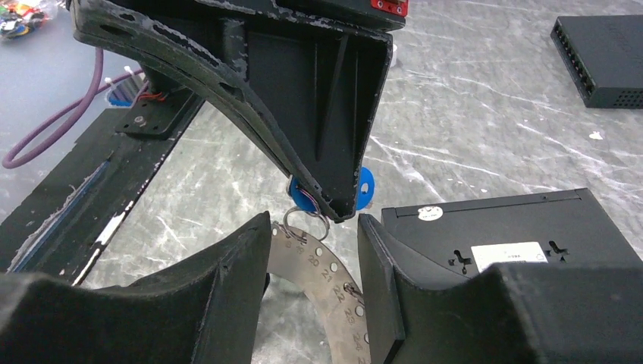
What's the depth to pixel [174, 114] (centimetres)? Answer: 39
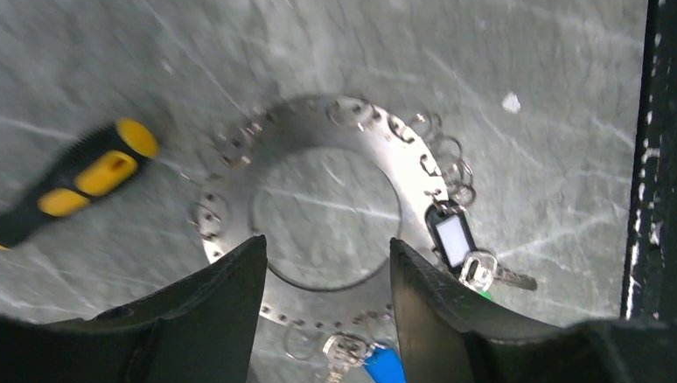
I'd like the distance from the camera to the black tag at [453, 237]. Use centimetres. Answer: 22
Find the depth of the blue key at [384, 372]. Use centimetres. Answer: 24
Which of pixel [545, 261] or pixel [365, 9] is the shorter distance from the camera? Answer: pixel [365, 9]
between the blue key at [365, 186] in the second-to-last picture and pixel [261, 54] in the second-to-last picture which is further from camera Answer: blue key at [365, 186] in the second-to-last picture
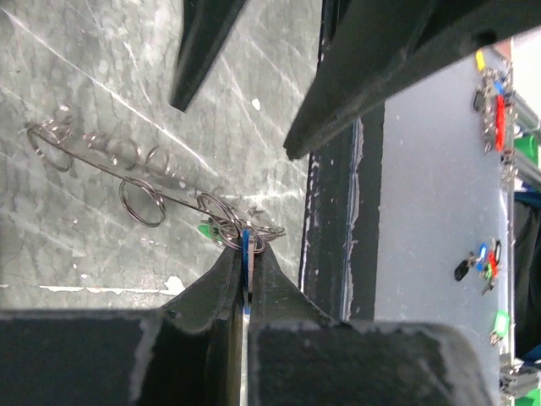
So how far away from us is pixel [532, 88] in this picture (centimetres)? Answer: 82
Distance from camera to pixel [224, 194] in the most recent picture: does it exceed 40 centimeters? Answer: no
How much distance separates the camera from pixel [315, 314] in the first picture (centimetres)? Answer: 23
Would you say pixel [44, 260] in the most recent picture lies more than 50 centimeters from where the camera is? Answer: no
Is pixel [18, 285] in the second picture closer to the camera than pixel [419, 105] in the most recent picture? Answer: yes
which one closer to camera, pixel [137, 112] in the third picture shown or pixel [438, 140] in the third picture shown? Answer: pixel [137, 112] in the third picture shown
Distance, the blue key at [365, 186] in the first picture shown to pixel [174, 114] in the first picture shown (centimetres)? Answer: 31
